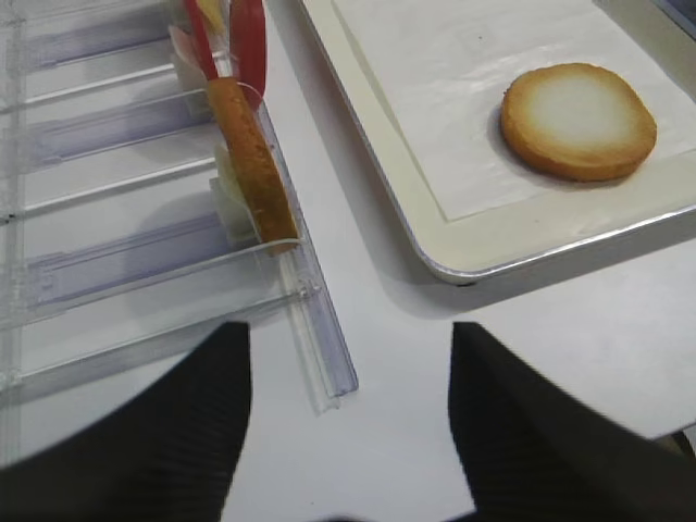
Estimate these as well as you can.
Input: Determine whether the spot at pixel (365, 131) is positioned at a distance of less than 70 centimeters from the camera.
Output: Yes.
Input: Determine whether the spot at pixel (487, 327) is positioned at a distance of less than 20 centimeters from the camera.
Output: No.
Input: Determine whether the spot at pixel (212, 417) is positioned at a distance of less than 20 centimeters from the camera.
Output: Yes.
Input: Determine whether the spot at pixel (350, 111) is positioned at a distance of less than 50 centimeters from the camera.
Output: Yes.
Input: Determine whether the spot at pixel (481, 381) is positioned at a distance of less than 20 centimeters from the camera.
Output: Yes.
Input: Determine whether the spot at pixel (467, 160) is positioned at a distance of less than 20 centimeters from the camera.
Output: No.
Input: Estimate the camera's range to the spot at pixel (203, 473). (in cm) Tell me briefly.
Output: Maybe 8.7 centimeters.
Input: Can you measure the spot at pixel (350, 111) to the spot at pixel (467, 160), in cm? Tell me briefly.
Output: Estimated: 8.6 centimeters.
